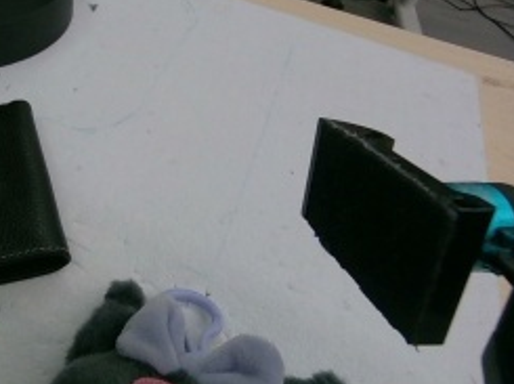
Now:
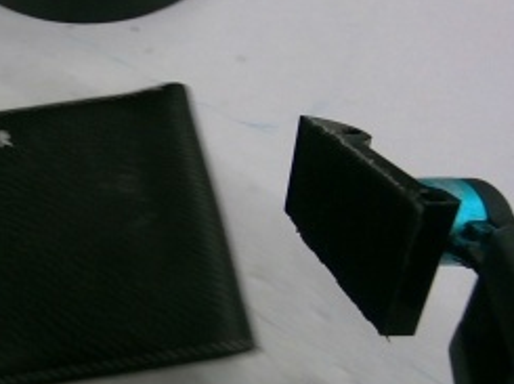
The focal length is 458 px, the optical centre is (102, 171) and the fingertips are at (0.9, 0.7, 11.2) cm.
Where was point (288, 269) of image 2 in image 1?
[100, 216]
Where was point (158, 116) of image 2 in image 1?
[5, 120]
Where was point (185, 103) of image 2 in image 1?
[27, 113]
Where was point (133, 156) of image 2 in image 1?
out of view
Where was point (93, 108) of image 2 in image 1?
out of view
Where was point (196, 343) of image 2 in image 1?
[24, 248]
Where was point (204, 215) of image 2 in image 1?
[34, 175]
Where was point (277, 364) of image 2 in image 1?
[90, 274]
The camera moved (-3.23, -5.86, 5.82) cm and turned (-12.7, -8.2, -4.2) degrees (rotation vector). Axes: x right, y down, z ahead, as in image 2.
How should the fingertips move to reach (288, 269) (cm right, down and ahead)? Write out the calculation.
Match in image 1: (100, 216)
Lens distortion: small
Without the rotation = (100, 216) rotated by (12.7, 8.2, 4.2) degrees = (167, 116)
Shift in y = 116 - 269 = -153 px
Pixels from centre = 116 - 171 = -55 px
Depth = (focal length * move down - pixels from centre * move ahead) / shift = (458 * (-5.86) - (-55) * 5.82) / (-153) = (-2683.88 - (-320.1)) / (-153) = -2363.78 / (-153) = 15.4 cm
Right of the camera = (x - centre x) * depth / focal length = (288 - 102) * 15.4 / 458 = 6.3 cm
Down from the camera = (y - centre y) * depth / focal length = (269 - 171) * 15.4 / 458 = 3.3 cm
From the fingertips = (right, down, depth) - fingertips = (6.3, 3.3, 15.4) - (0.9, 0.7, 11.2) = (5.4, 2.6, 4.2) cm
Between the fingers? no
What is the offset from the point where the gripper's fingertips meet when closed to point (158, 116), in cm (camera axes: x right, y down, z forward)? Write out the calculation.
Match in image 1: (5, 120)
Lens distortion: small
Without the rotation = (5, 120) rotated by (12.7, 8.2, 4.2) degrees = (77, 10)
Shift in y = 10 - 116 = -106 px
Pixels from centre = 10 - 171 = -161 px
Depth = (focal length * move down - pixels from centre * move ahead) / shift = (458 * (-5.86) - (-161) * 5.82) / (-106) = (-2683.88 - (-937.02)) / (-106) = -1746.86 / (-106) = 16.5 cm
Right of the camera = (x - centre x) * depth / focal length = (158 - 102) * 16.5 / 458 = 2.0 cm
Down from the camera = (y - centre y) * depth / focal length = (116 - 171) * 16.5 / 458 = -2.0 cm
From the fingertips = (right, down, depth) - fingertips = (2.0, -2.0, 16.5) - (0.9, 0.7, 11.2) = (1.1, -2.7, 5.3) cm
Between the fingers? no
